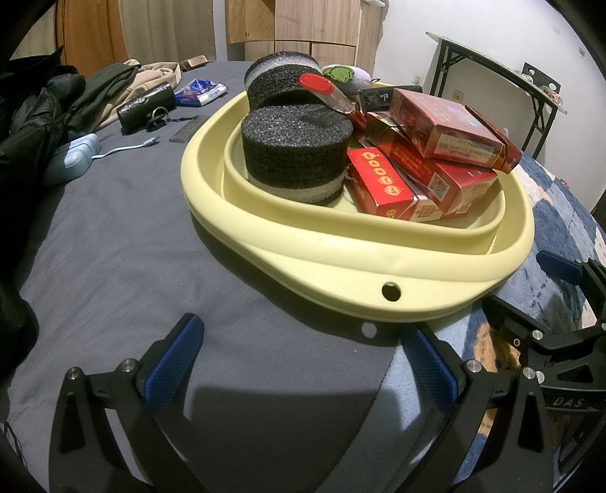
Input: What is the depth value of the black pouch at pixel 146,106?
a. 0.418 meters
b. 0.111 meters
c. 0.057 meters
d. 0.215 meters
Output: d
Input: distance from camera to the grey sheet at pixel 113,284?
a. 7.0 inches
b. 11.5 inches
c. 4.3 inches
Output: c
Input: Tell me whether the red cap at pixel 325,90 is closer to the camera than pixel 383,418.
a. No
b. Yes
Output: a
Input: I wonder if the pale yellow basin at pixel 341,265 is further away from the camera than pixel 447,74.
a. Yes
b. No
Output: b
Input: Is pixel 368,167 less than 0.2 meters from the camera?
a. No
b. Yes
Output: b
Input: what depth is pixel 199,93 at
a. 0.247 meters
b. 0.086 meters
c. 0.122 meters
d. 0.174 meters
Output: a
